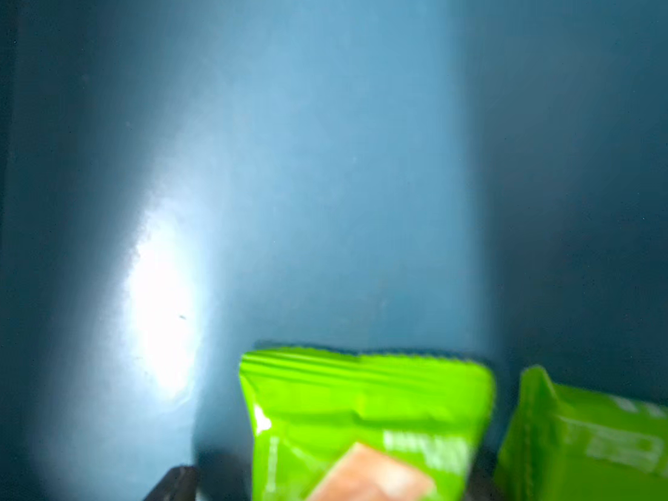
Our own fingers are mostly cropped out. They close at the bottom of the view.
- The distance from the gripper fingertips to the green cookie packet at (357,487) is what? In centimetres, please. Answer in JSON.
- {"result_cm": 1.6}
